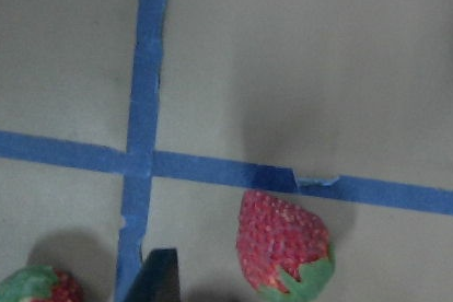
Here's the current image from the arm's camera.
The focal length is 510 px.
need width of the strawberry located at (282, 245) about 3.2 cm
